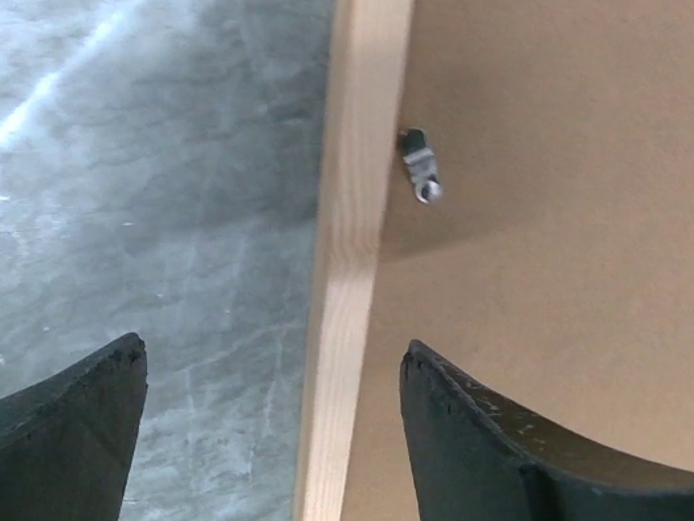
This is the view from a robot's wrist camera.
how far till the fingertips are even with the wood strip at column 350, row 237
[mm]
33
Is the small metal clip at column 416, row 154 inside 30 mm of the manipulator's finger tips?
Nope
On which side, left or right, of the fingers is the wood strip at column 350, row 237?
right
